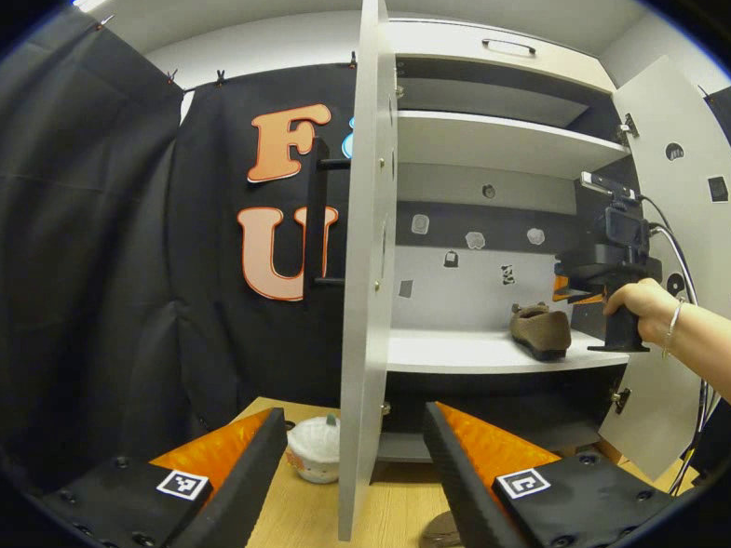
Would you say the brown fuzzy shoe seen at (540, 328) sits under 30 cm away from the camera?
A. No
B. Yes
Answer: A. No
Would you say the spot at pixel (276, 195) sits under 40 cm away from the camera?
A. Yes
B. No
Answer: B. No
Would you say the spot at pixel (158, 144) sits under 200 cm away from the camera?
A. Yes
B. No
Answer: A. Yes
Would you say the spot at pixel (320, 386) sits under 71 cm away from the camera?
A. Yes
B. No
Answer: B. No
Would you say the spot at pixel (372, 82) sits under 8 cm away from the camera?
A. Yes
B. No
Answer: B. No
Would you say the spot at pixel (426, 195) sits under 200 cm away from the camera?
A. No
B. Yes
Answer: B. Yes
